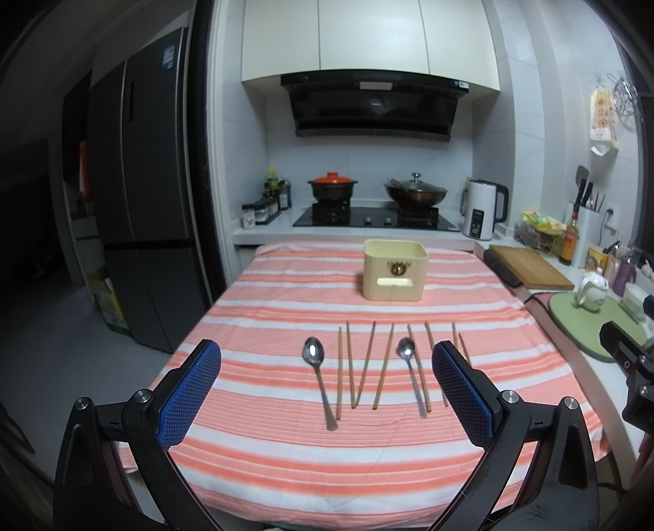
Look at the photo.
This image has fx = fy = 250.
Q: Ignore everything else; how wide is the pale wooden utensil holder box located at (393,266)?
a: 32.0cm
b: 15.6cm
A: b: 15.6cm
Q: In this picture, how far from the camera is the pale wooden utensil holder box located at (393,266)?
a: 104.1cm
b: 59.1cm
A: b: 59.1cm
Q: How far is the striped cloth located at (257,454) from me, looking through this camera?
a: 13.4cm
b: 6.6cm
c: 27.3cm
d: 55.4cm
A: c: 27.3cm
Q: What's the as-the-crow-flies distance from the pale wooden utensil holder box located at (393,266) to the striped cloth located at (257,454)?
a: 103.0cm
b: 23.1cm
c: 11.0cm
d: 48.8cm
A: d: 48.8cm
